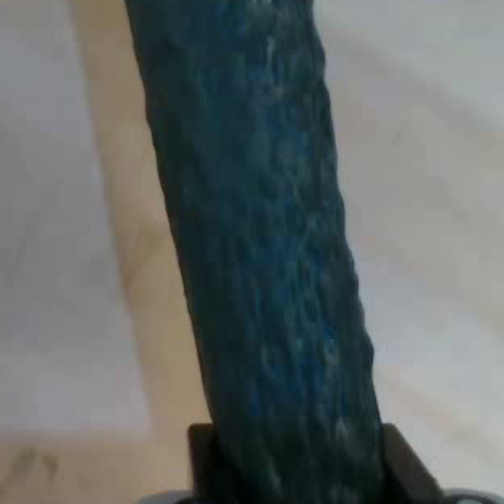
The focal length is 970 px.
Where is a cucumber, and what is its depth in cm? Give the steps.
Position in the image: (262, 247)
Edges: (186, 291), (352, 258)
Apparent size = √((352 − 186)² + (291 − 258)²) = 169 px
Real size ≈ 2.8 cm
Depth = focal length × real size ÷ apparent size = 970 × 2.8 ÷ 169 = 16.1 cm
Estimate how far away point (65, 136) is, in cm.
27.2
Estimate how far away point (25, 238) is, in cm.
26.7
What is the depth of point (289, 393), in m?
0.15
